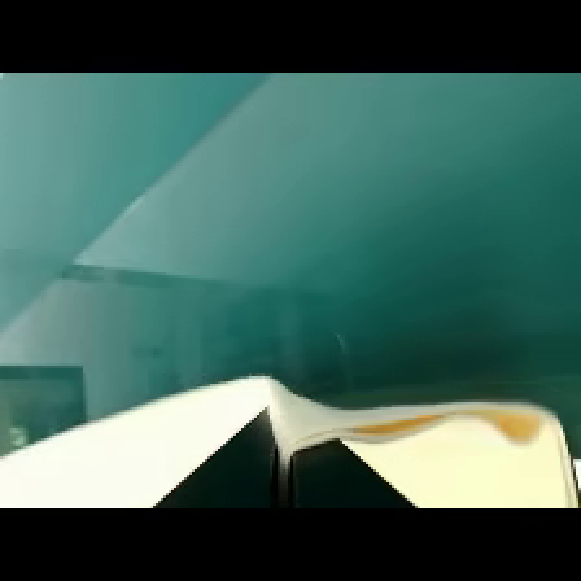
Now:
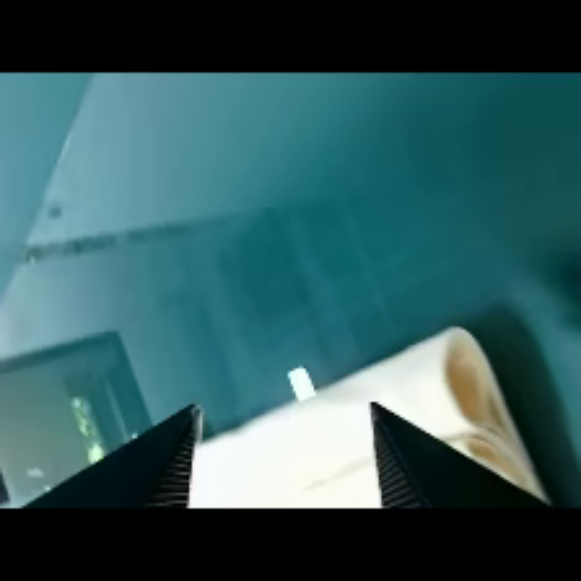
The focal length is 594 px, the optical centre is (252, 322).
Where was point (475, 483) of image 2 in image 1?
on the gripper
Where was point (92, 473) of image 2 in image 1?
on the gripper
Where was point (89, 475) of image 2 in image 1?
on the gripper
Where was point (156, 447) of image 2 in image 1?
on the gripper
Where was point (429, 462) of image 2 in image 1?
on the gripper
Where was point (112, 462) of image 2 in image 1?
on the gripper
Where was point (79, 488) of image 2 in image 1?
on the gripper
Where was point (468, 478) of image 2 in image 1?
on the gripper
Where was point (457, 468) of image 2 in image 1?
on the gripper
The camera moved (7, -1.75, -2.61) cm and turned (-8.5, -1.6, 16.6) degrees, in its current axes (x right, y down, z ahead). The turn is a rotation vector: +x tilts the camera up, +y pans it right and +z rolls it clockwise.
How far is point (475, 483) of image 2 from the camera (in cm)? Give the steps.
Same point in image 1: it moves with the camera, so can't triangulate
Depth: about 11.4 cm
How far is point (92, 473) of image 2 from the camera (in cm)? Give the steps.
Same point in image 1: it moves with the camera, so can't triangulate
Depth: about 12.5 cm
